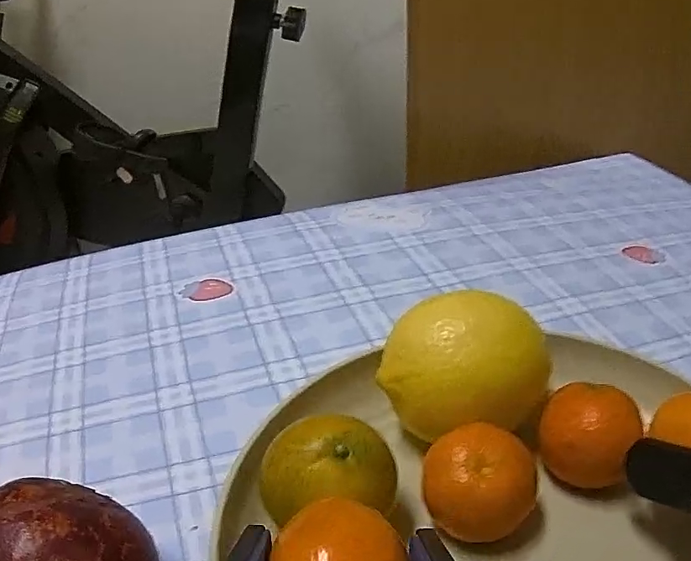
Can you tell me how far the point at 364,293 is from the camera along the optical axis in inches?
12.09

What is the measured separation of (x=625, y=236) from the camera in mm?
364

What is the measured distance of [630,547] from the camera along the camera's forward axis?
0.551ft

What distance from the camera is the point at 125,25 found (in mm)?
1035

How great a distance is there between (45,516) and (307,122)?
105.4 centimetres

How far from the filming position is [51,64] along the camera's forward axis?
3.487 ft

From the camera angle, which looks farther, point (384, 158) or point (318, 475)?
point (384, 158)

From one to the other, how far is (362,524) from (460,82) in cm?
46.4

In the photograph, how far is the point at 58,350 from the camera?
0.273 metres

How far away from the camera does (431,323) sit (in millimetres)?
195

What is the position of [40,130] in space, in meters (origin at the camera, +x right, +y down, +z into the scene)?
(-0.491, -0.264, 0.909)

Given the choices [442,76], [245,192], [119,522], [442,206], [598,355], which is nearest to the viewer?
[119,522]

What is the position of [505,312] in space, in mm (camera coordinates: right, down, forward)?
(51, 9, 193)

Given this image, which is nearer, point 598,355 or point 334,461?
point 334,461

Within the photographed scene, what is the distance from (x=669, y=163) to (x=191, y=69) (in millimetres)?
852

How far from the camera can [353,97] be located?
1.101 metres

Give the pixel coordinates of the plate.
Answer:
(600, 371)

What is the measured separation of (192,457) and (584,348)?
6.06 inches
